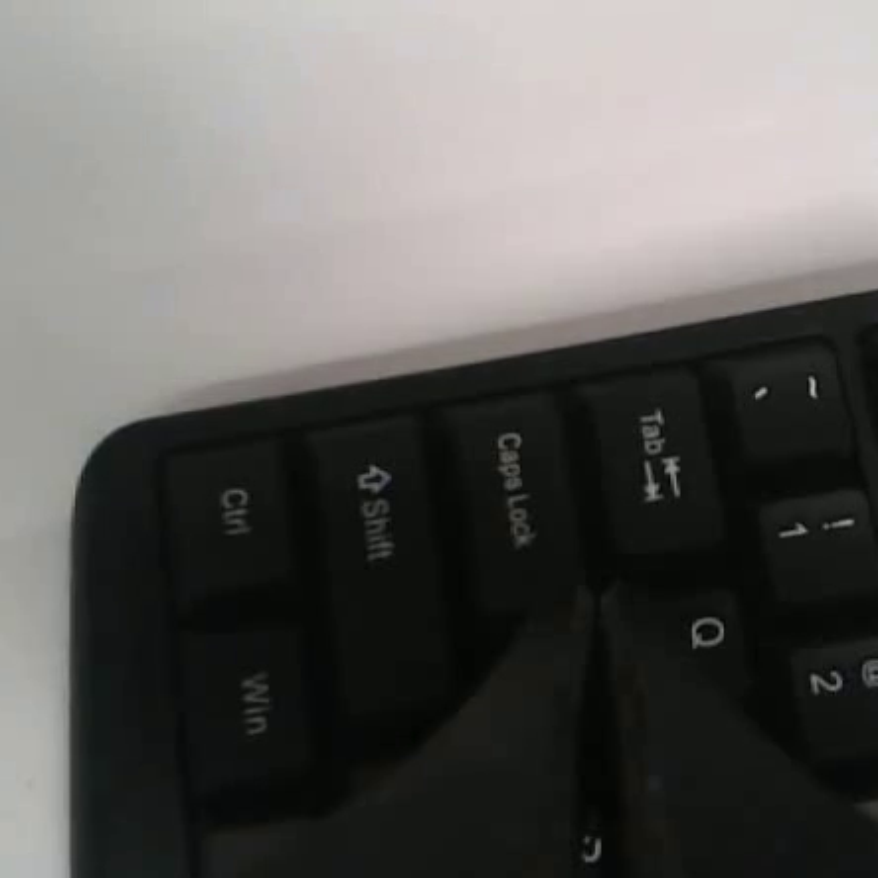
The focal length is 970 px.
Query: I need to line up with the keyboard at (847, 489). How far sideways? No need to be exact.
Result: Maybe 0.03 m to the right.
